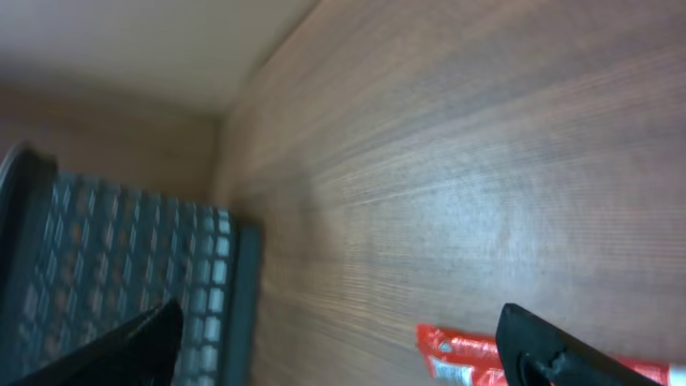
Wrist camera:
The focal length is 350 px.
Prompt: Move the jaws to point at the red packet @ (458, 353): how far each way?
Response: It needs 65 millimeters right and 88 millimeters down.

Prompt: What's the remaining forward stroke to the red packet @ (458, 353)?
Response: Something like 65 millimeters.

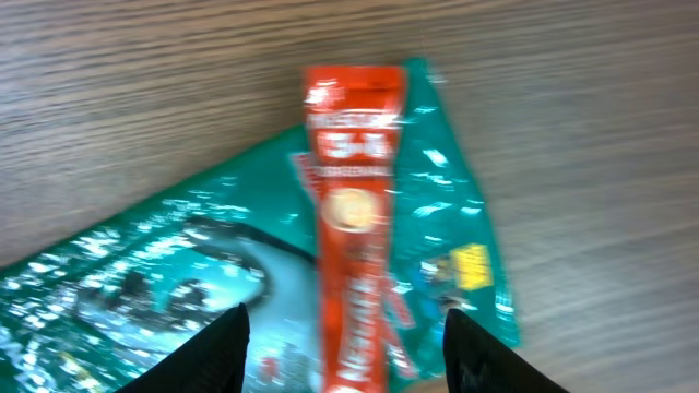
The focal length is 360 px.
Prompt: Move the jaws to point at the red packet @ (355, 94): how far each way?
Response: It needs 3 millimeters right and 52 millimeters up.

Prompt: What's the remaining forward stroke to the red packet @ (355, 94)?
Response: Something like 55 millimeters.

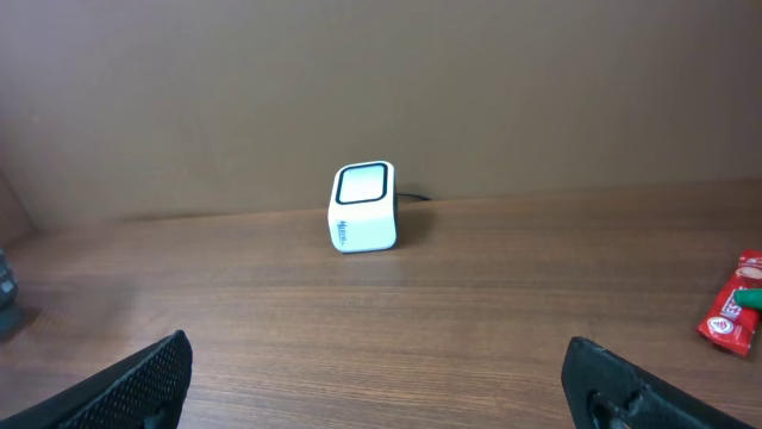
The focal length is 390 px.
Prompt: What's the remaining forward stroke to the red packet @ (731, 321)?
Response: Something like 169 millimeters.

